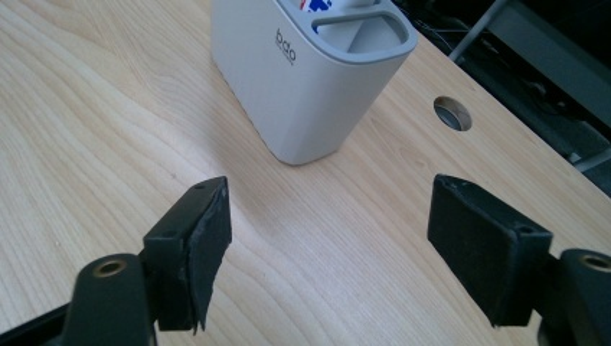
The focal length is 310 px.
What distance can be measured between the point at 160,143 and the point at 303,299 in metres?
0.149

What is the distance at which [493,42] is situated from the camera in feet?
5.911

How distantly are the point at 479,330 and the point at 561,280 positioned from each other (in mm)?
210

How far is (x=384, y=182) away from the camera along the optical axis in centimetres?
27.2

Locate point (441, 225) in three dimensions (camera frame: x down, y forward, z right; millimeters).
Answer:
(15, 92, 40)

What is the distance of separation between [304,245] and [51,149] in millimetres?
179

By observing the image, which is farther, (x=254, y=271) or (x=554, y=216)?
(x=554, y=216)

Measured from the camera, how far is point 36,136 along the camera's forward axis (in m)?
0.203

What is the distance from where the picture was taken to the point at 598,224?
0.335 m

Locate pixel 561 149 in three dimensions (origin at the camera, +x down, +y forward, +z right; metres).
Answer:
(-0.127, 1.598, 1.325)

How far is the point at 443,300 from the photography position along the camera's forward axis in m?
0.235

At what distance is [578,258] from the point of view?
63mm

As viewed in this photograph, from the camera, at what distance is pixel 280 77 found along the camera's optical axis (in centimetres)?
19.1

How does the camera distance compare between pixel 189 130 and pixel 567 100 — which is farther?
pixel 567 100

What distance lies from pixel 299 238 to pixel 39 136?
0.185 metres

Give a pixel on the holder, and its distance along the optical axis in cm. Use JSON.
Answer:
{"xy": [306, 68], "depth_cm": 16.8}

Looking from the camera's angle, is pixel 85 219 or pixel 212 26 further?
pixel 212 26

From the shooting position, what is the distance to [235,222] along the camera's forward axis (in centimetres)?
21.5
